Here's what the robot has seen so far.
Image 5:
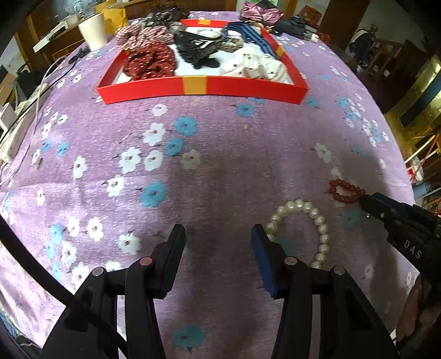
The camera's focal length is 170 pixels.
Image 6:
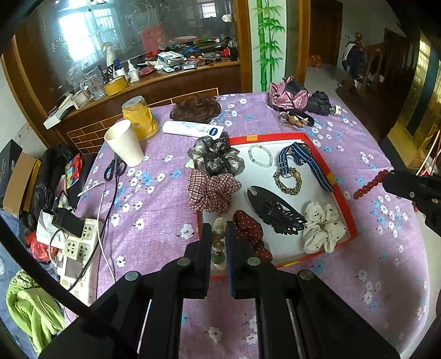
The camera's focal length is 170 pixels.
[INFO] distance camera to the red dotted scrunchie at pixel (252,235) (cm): 23.6
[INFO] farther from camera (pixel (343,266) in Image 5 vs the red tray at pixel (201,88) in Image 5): red tray at pixel (201,88) in Image 5
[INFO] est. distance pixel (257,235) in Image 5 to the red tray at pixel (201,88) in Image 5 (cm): 16.0
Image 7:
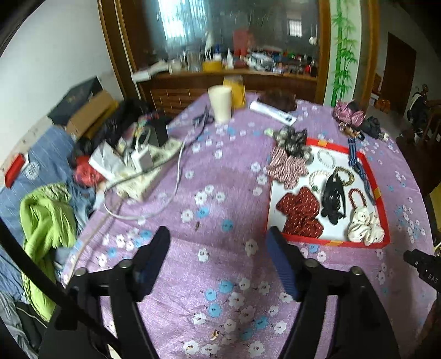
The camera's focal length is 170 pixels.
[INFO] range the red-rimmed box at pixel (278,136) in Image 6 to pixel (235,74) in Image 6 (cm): 42.5
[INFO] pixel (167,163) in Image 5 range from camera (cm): 14.5
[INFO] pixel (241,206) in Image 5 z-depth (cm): 13.6
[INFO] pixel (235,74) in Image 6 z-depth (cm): 59.5
